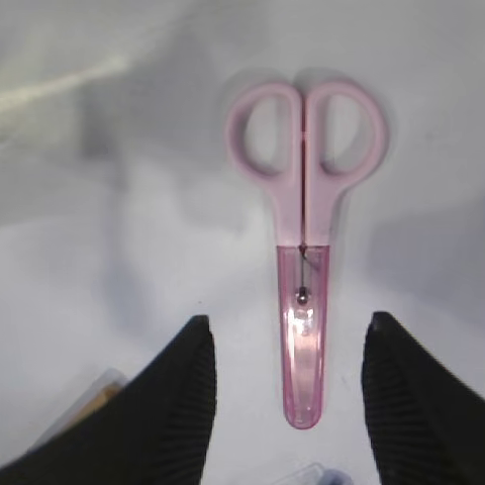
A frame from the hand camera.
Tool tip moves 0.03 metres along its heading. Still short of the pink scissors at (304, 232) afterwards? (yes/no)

yes

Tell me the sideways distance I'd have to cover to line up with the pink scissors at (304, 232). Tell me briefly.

0.007 metres to the right, roughly.

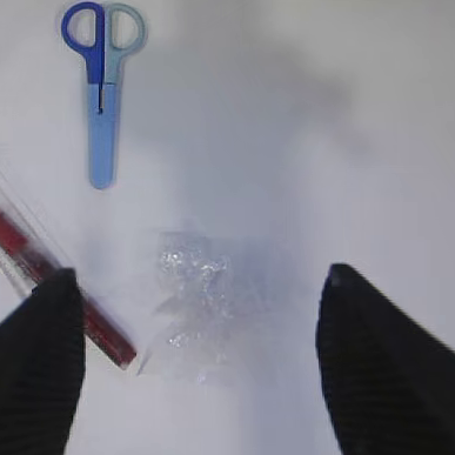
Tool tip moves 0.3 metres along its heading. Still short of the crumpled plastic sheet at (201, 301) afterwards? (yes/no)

no

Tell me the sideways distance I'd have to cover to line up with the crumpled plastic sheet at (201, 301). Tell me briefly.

0.005 metres to the right, roughly.

